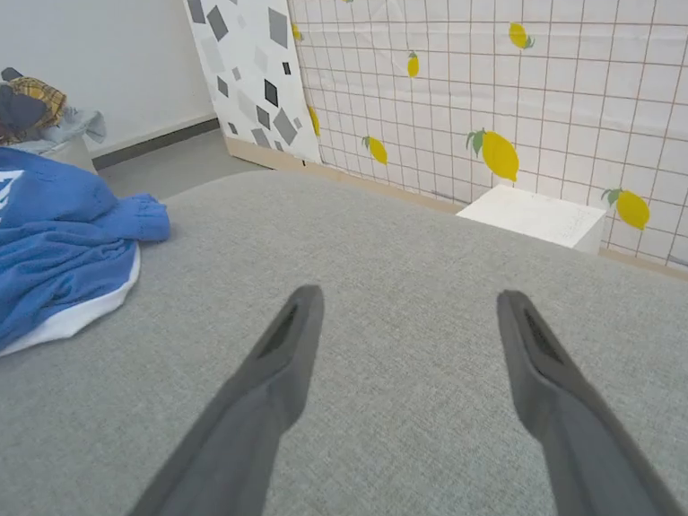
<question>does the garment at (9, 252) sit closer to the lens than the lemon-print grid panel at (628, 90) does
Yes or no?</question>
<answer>yes</answer>
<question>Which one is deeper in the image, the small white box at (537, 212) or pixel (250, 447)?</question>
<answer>Given pixel (250, 447) and the small white box at (537, 212), the farther one from the lens is the small white box at (537, 212).</answer>
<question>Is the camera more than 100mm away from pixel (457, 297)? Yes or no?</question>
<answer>yes</answer>
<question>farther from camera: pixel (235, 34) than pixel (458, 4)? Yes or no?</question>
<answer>yes</answer>
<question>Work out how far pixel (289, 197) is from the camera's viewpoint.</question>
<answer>Pixel (289, 197) is at a depth of 439mm.</answer>
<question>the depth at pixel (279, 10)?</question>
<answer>Pixel (279, 10) is at a depth of 1093mm.</answer>
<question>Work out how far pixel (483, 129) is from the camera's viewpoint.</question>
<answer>From the lens, pixel (483, 129) is about 830mm away.</answer>
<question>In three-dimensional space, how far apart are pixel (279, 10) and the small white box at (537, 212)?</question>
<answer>Pixel (279, 10) and the small white box at (537, 212) are 795mm apart.</answer>
